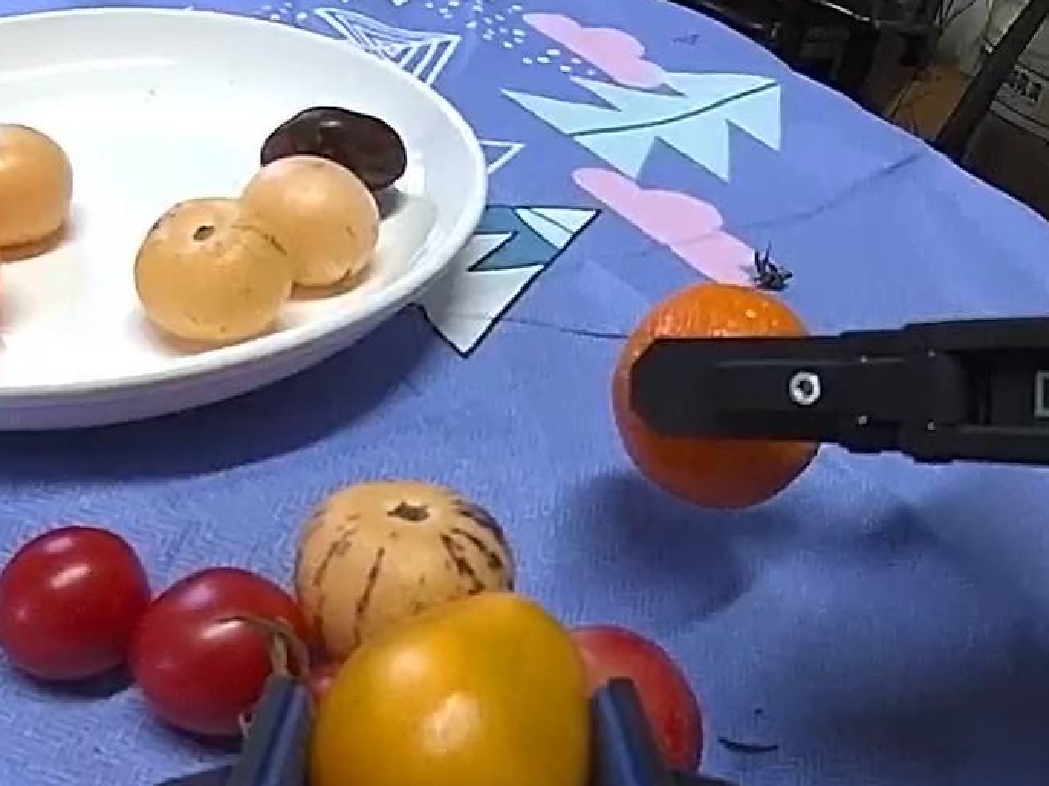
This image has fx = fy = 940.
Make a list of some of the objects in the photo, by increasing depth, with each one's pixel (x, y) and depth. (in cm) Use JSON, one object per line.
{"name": "red cherry tomato", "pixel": [672, 708], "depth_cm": 14.8}
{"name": "red cherry tomato", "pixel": [204, 652], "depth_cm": 15.3}
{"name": "beige round fruit", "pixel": [373, 555], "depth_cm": 16.4}
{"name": "beige round fruit", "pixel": [205, 274], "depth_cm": 21.7}
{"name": "beige round fruit", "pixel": [326, 219], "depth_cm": 24.7}
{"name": "dark brown fruit", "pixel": [367, 146], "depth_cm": 27.5}

